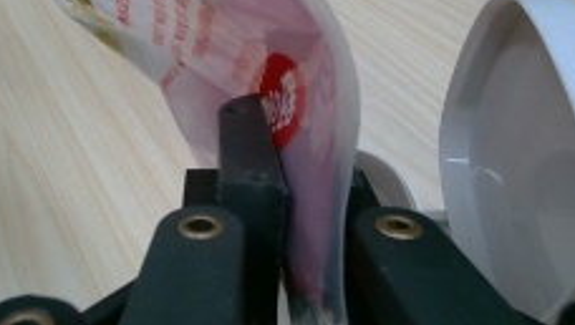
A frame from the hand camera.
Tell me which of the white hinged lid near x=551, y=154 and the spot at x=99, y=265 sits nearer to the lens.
The white hinged lid near x=551, y=154
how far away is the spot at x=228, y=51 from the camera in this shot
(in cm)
13.4 centimeters
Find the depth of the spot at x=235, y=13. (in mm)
121 millimeters
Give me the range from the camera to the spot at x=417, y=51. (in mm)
357 millimeters
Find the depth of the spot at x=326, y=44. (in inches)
3.4 inches
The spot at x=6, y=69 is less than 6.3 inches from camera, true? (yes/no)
No
